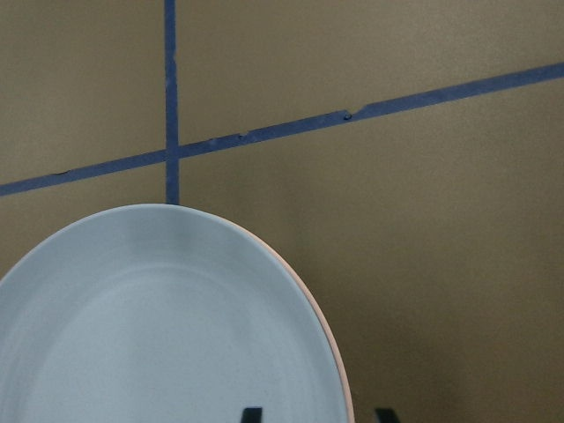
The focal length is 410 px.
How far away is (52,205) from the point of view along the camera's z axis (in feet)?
0.992

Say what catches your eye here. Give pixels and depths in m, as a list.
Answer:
- pink plate (336, 354): 0.191 m

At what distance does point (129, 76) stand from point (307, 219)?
0.622 feet

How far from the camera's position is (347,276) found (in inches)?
9.24

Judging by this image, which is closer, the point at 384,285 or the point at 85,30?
the point at 384,285

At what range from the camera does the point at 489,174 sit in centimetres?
23.2

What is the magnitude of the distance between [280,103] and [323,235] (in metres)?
0.098

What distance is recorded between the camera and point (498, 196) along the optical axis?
228mm

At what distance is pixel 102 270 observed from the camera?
0.811 feet

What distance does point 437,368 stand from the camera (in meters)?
0.210

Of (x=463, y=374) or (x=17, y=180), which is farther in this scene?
(x=17, y=180)

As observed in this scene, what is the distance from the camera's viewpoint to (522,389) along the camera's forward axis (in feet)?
0.652

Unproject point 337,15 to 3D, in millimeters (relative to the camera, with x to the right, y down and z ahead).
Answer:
(38, -138, 289)

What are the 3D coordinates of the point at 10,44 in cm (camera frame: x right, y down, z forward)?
(-25.0, -15.2, 37.1)

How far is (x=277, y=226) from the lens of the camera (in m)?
0.253

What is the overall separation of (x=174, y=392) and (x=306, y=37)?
0.803 ft

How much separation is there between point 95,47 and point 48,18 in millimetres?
72

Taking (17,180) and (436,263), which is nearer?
(436,263)
